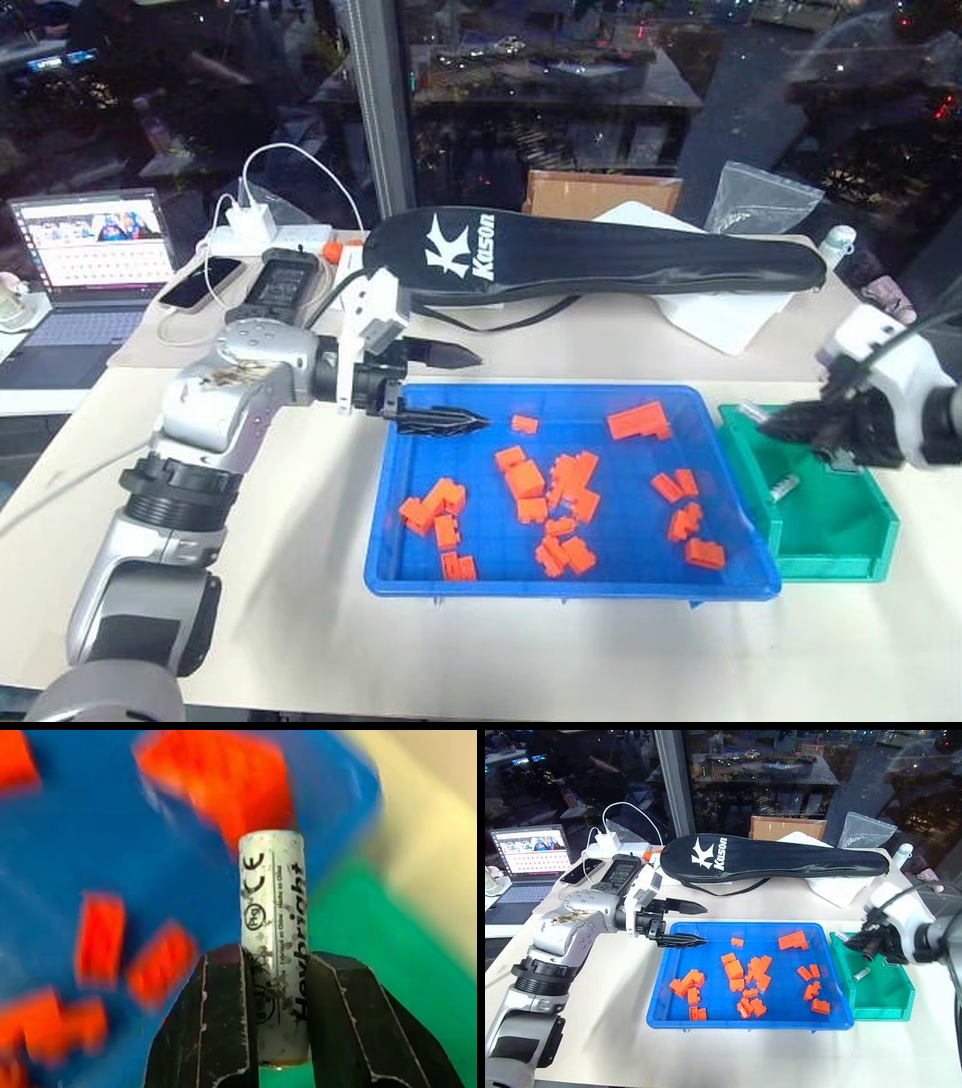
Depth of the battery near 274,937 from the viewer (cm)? About 10.2 centimetres
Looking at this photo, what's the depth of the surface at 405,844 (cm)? About 24.4 centimetres
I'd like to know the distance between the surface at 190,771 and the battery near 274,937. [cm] About 12.8 centimetres
